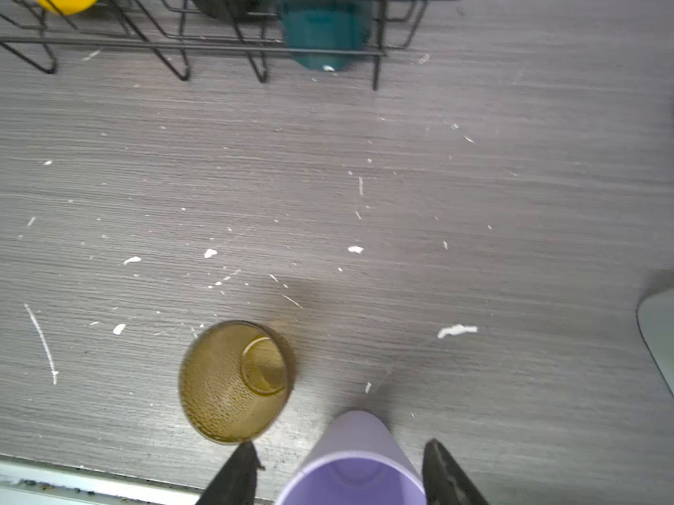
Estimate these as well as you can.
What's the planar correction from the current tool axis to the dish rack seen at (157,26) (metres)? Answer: 0.185 metres to the left and 0.152 metres up in the gripper's frame.
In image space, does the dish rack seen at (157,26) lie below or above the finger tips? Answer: In the camera image, the dish rack seen at (157,26) is above the finger tips.
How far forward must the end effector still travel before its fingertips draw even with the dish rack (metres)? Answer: The dish rack: 0.343 metres.
